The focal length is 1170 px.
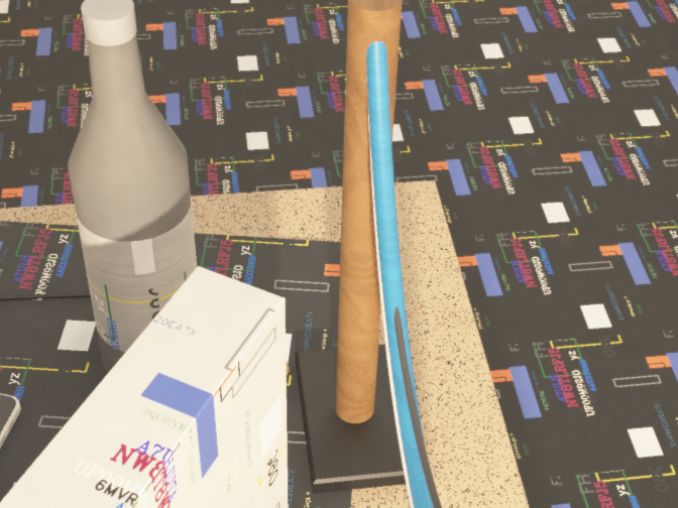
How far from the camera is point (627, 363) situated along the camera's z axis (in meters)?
1.727

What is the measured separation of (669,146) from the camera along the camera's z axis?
6.915 feet

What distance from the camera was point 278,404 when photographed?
688 mm

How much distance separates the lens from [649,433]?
1633mm

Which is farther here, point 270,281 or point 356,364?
point 270,281

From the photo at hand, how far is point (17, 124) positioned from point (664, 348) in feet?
3.895

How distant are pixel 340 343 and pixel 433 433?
11.6cm

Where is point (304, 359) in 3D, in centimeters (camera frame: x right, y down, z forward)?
(-2.6, 7.8, 86.5)

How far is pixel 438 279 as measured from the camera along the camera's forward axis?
3.125 feet

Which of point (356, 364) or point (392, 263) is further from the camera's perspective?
point (356, 364)

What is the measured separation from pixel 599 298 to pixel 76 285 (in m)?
1.083

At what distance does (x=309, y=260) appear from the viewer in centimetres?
96.2

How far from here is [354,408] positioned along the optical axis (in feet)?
2.662

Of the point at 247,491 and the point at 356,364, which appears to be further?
the point at 356,364

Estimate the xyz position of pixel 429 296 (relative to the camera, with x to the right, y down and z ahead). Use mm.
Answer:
(73, 35, 938)

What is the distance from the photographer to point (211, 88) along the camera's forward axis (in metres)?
2.203

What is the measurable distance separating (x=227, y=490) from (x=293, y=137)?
1487 millimetres
